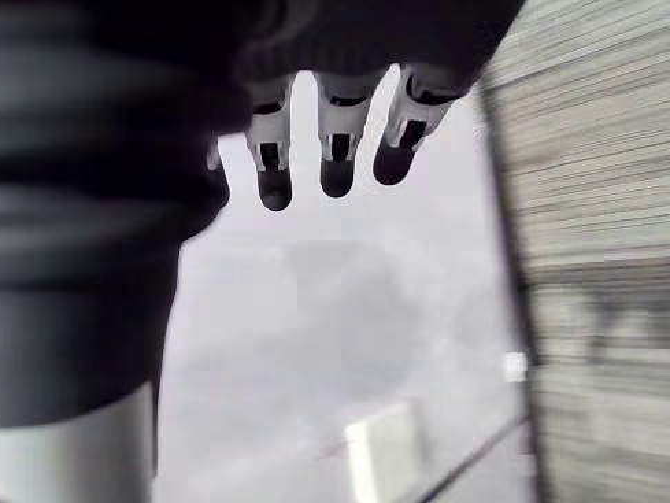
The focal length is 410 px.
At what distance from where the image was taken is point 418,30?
0.071 m

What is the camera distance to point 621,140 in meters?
0.584

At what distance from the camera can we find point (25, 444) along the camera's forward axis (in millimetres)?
50

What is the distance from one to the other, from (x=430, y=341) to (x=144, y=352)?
49.4 centimetres

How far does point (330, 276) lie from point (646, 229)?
0.422m

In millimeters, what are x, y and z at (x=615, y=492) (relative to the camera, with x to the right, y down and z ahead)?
(366, 318, 570)

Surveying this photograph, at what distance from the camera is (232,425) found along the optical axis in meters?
0.290

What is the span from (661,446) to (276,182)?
63.0 centimetres

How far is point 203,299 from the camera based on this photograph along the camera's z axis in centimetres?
29.2

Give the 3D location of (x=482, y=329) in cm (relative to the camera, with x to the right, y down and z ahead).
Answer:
(21.7, 11.7, 64.2)

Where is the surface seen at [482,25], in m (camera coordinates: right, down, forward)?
(0.024, -0.037, 0.075)

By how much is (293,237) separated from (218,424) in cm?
16.7

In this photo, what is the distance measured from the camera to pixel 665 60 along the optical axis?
552 mm

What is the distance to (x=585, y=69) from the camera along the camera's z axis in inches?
24.18

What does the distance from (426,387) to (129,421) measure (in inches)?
18.92

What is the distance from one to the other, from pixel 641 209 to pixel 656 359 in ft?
0.611

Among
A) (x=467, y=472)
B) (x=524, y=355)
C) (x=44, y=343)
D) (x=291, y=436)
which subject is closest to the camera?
(x=44, y=343)

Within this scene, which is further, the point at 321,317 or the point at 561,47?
the point at 561,47

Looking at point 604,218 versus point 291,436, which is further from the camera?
point 604,218

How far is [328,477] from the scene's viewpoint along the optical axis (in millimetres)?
352

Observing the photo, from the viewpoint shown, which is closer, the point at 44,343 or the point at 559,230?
the point at 44,343

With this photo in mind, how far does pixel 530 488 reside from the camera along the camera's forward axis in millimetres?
639

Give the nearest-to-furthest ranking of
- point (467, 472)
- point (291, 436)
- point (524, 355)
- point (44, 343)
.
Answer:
point (44, 343), point (291, 436), point (467, 472), point (524, 355)
